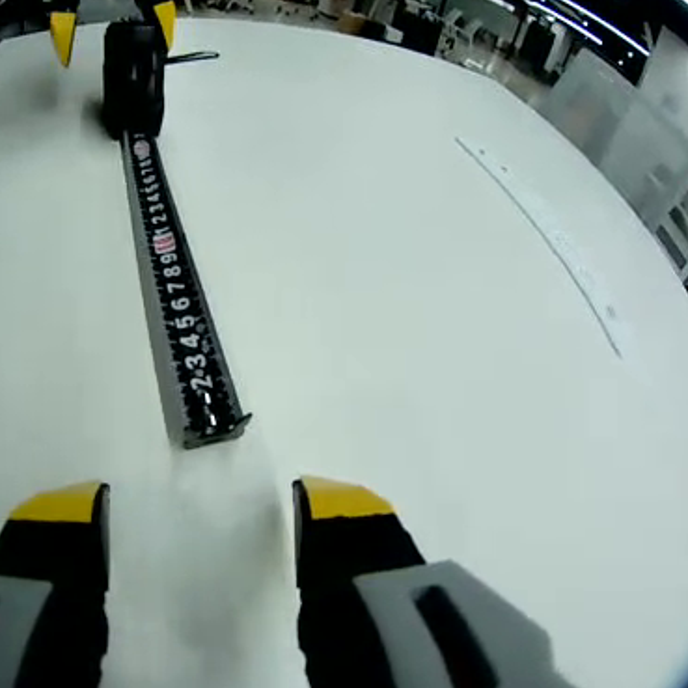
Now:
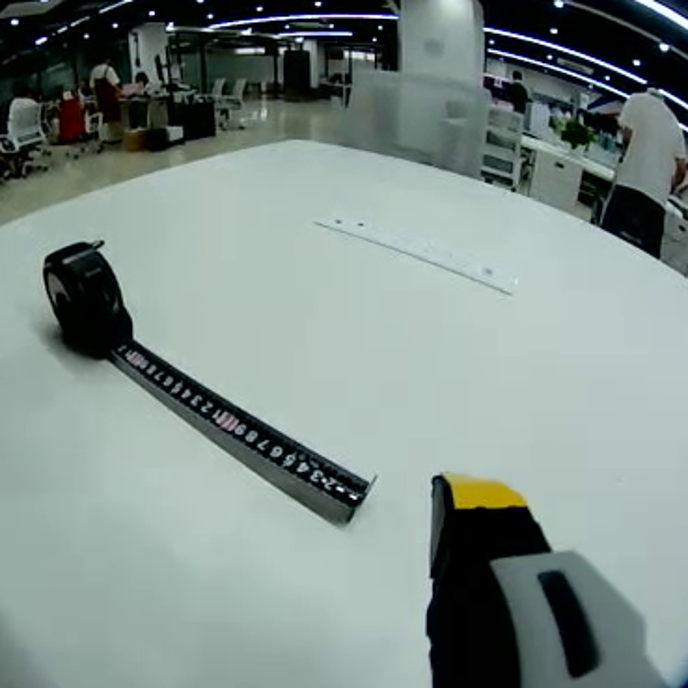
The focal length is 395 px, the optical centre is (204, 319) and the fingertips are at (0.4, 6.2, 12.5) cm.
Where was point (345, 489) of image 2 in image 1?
[212, 404]
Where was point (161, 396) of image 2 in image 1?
[131, 190]
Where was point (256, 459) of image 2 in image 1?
[152, 295]
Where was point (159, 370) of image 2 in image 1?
[151, 166]
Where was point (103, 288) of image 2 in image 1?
[139, 60]
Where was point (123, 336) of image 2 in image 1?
[148, 125]
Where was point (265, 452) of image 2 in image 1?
[169, 296]
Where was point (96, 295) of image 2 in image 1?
[129, 65]
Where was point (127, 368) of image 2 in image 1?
[127, 154]
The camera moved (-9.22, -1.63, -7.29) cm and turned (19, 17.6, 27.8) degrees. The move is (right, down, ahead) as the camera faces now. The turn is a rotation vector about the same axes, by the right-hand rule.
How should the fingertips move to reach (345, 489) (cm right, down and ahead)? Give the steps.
In image 1: (212, 404)
Lens distortion: too large to triangulate
Depth by eye ~ 19.8 cm
Right of the camera ~ 8.0 cm
Down from the camera ~ 9.6 cm
From the fingertips = (right, down, depth) - fingertips = (8.0, 9.6, 19.8) - (0.4, 6.2, 12.5) = (7.6, 3.4, 7.3) cm
Between the fingers? no
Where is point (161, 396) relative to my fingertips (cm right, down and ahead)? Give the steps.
In image 1: (131, 190)
Lens distortion: small
Corrected for the turn = (131, 190) rotated by (-19, -17.6, -27.8) degrees = (-24, 398)
Shift in x = -24 - 161 = -185 px
Pixels from centre = -24 - 204 = -228 px
Depth = (focal length * move right - pixels from centre * move ahead) / shift = (395 * (-9.22) - (-228) * (-7.29)) / (-185) = (-3641.9 - 1662.12) / (-185) = -5304.02 / (-185) = 28.7 cm
Right of the camera = (x - centre x) * depth / focal length = (161 - 204) * 28.7 / 395 = -3.1 cm
Down from the camera = (y - centre y) * depth / focal length = (396 - 319) * 28.7 / 395 = 5.6 cm
From the fingertips = (right, down, depth) - fingertips = (-3.1, 5.6, 28.7) - (0.4, 6.2, 12.5) = (-3.5, -0.6, 16.2) cm
Between the fingers? no
